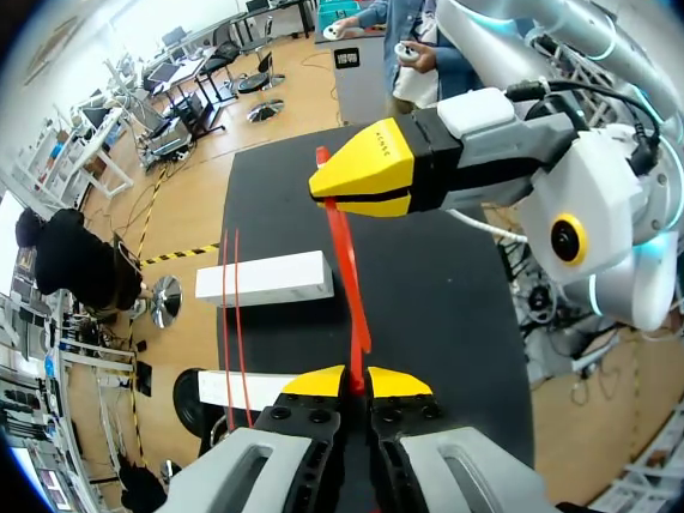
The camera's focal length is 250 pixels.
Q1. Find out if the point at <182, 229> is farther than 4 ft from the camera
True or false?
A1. true

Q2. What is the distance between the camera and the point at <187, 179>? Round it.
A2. 6 ft

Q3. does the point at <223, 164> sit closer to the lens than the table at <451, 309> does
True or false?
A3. false

